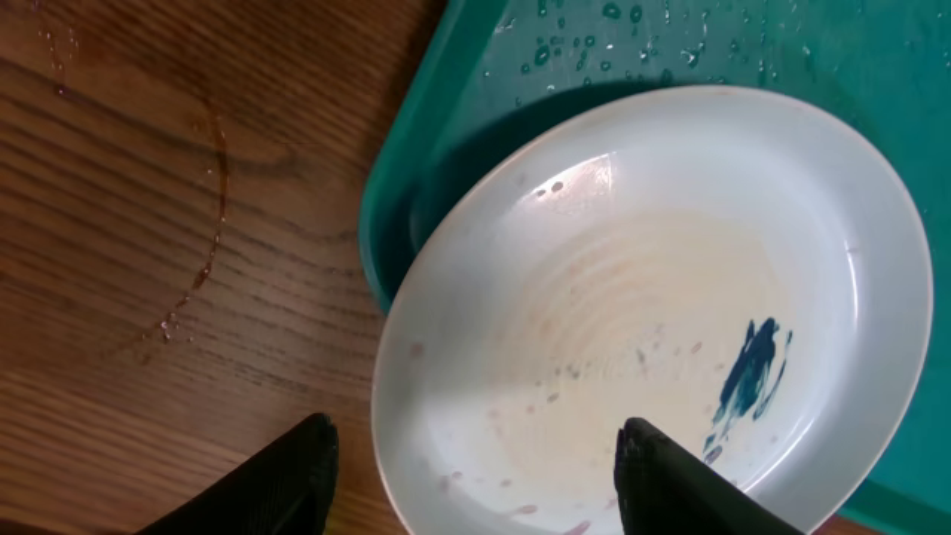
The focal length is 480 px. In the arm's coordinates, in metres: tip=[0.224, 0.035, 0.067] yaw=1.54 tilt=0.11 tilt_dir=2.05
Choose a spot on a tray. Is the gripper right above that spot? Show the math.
Tray: at (532, 60)
Going straight down, the gripper lands at: (458, 306)
Offset right in the image: about 0.023 m
Offset up in the image: about 0.070 m
Image right, in the arm's axes = (cos(yaw), sin(yaw)) = (cos(1.54), sin(1.54)) = (0.031, 1.000)
Image up, in the arm's axes = (-sin(yaw), cos(yaw)) = (-1.000, 0.031)
Move = offset right * image right + offset up * image up = 0.023 * (0.031, 1.000) + 0.070 * (-1.000, 0.031) = (-0.069, 0.025) m
Target = tip + move = (0.224, 0.035) + (-0.069, 0.025) = (0.155, 0.060) m
Length of the move = sqrt((-0.069)^2 + 0.025^2) = 0.073 m
Lined up (within 0.02 m)? 0.073 >= 0.02, so no
